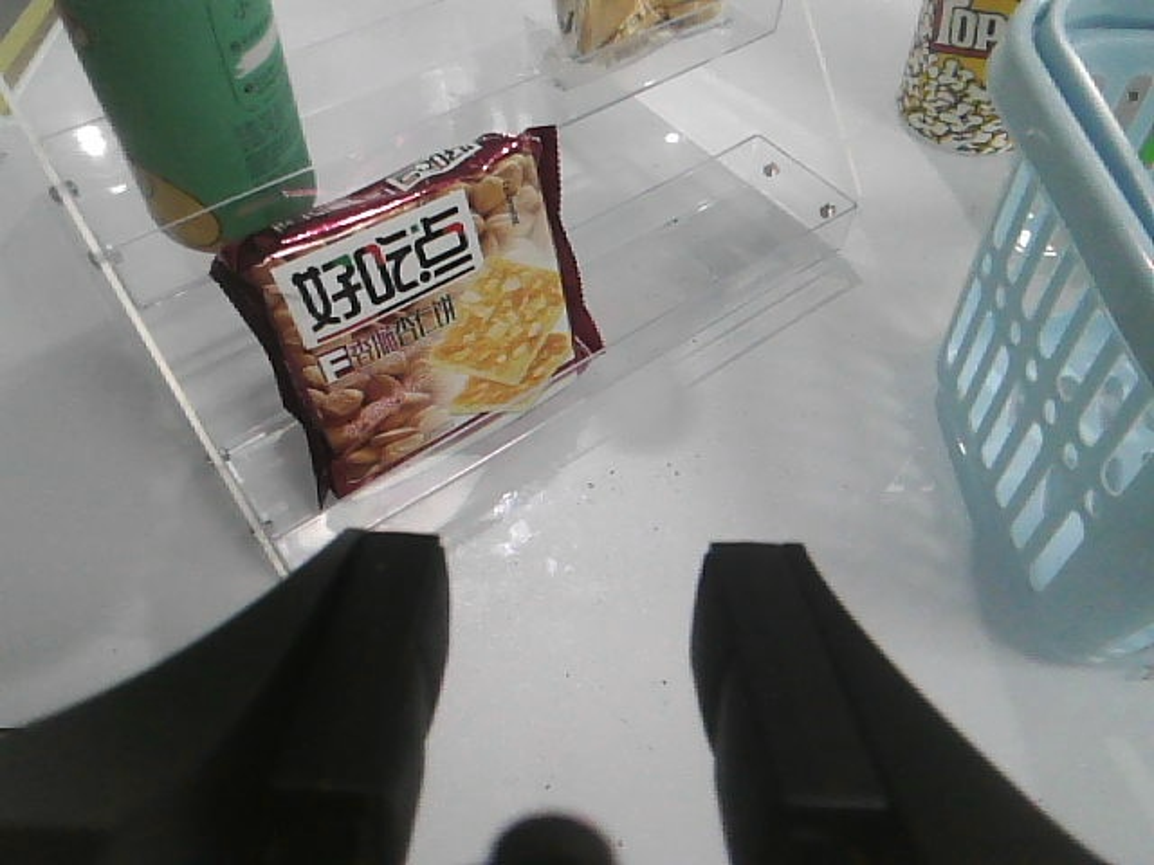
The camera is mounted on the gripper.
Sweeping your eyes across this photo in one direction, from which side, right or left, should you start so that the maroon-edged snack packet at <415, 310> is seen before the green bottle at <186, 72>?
right

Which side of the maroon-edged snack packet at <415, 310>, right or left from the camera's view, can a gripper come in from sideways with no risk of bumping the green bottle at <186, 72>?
right

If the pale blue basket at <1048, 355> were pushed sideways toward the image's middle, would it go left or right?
left

